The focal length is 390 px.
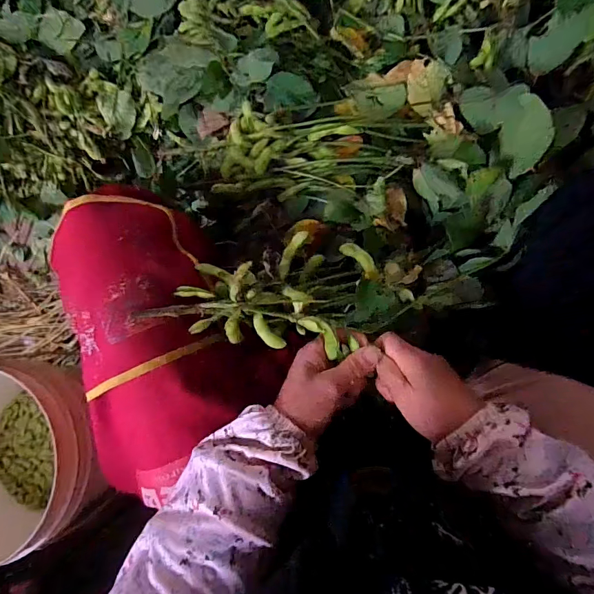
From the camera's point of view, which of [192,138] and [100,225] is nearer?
[100,225]

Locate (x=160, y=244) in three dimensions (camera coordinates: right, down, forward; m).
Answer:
(-0.127, -0.048, 0.363)

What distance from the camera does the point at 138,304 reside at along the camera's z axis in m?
0.340

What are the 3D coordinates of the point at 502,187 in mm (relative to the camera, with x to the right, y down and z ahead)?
(227, -121, 429)

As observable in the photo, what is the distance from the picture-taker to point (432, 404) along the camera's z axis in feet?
0.947

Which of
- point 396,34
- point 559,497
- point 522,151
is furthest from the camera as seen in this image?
point 396,34

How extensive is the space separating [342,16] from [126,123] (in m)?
0.344

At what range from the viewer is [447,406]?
28.5cm

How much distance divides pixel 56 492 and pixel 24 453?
22.6cm

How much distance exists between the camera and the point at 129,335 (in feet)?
1.106

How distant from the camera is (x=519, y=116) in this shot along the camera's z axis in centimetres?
43.6

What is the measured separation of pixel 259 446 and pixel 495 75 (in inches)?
22.29

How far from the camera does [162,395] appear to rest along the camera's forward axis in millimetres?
342

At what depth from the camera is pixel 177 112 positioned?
21.77 inches

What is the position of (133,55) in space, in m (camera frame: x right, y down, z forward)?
(-0.241, -0.355, 0.572)

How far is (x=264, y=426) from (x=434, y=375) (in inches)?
5.46

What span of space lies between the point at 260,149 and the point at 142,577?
429 millimetres

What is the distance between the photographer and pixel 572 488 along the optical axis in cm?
24.5

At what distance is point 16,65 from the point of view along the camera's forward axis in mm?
562

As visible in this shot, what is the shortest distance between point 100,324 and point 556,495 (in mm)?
361

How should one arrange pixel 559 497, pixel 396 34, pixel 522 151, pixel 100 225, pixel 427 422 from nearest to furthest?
1. pixel 559 497
2. pixel 427 422
3. pixel 100 225
4. pixel 522 151
5. pixel 396 34

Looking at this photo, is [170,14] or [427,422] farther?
[170,14]

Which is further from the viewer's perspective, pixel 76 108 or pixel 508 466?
pixel 76 108
